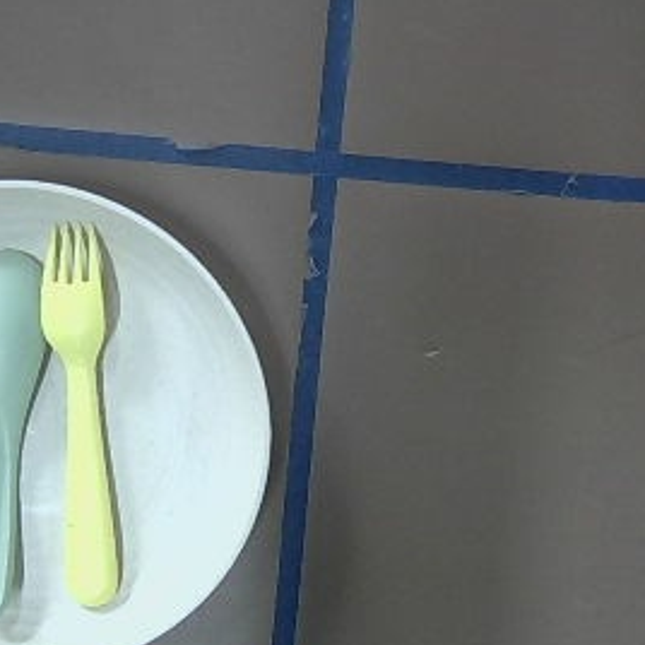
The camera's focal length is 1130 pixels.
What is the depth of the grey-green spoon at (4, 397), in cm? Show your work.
True size ≈ 14.2 cm
Edges: (4, 251), (4, 602)
Size in pixels = 602 − 251 = 351 px
Distance from the camera = focal length × true size ÷ size in pixels = 1130 × 14.2 ÷ 351 = 45.7 cm
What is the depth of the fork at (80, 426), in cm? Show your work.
True size ≈ 15.5 cm
Edges: (68, 224), (92, 606)
Size in pixels = √((92 − 68)² + (606 − 224)²) = 383 px
Distance from the camera = focal length × true size ÷ size in pixels = 1130 × 15.5 ÷ 383 = 45.7 cm
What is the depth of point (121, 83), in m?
0.441
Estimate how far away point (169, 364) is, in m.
0.459
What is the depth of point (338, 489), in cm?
47.5
